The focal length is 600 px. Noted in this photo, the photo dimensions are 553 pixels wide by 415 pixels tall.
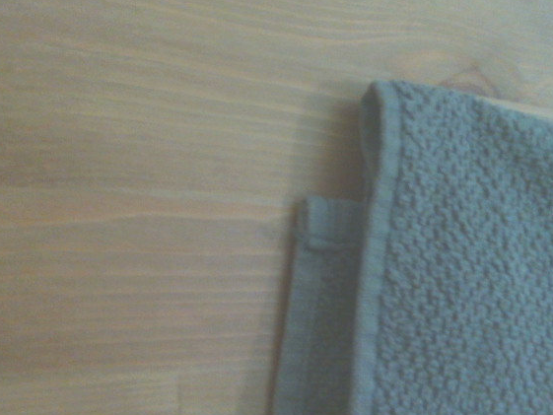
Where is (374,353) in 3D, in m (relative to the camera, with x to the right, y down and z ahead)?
(0.029, 0.043, 0.175)

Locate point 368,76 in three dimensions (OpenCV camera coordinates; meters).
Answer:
(0.033, -0.047, 0.216)

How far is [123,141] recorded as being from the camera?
178mm

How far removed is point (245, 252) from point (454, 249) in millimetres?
66

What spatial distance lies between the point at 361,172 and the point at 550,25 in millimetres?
119

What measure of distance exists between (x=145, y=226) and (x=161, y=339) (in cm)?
3.3

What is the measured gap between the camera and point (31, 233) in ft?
0.541

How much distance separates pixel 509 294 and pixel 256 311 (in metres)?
0.082

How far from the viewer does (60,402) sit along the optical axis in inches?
6.38

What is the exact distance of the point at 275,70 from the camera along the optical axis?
7.89 inches

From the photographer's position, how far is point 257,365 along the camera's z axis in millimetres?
185

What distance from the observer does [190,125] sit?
0.611 feet

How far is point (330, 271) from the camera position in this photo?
0.618 feet

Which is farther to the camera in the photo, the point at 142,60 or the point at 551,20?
the point at 551,20

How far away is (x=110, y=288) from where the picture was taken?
171mm

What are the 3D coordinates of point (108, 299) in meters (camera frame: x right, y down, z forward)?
(-0.047, 0.026, 0.170)

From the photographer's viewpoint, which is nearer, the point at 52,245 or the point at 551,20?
the point at 52,245

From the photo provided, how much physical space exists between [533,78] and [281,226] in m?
0.132

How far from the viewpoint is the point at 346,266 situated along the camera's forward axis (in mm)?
190

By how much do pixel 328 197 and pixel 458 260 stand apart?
4.6cm
